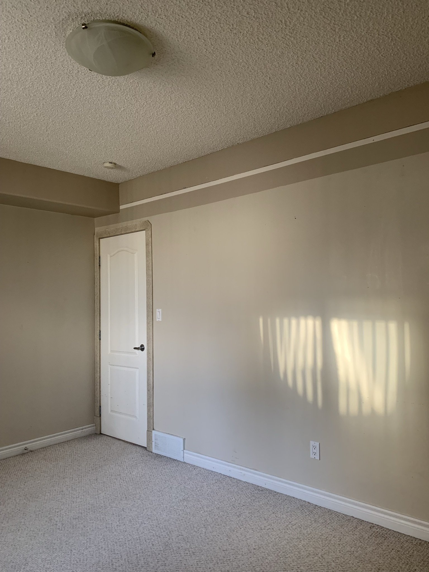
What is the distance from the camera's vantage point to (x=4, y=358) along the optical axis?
3838mm

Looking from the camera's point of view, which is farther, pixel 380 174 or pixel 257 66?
pixel 380 174

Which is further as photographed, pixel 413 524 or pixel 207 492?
pixel 207 492

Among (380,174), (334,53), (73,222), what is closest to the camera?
(334,53)

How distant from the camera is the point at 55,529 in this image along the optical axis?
258cm

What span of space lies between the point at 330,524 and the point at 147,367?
6.92ft

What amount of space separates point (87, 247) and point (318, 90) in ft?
9.86

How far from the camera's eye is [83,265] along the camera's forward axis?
4.50m

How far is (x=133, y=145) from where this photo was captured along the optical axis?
3.30 meters

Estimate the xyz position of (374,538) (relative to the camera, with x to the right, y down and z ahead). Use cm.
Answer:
(95, 149, 241)

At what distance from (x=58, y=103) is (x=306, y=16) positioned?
5.16 feet

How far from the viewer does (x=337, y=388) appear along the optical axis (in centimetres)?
275

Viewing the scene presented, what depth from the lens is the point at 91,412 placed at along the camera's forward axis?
14.8 feet

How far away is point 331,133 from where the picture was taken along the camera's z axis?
9.21 feet

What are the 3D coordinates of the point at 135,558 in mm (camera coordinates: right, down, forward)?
(-440, 1519, 2270)

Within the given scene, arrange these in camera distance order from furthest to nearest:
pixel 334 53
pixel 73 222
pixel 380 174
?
pixel 73 222
pixel 380 174
pixel 334 53

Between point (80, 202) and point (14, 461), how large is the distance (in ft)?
8.24

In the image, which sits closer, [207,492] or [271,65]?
[271,65]

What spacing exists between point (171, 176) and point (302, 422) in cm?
246

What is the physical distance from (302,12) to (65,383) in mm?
3883

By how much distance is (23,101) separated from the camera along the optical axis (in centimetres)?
251

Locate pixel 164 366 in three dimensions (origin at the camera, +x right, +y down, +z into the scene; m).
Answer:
(-0.48, 0.76, 3.84)

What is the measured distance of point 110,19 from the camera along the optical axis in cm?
180
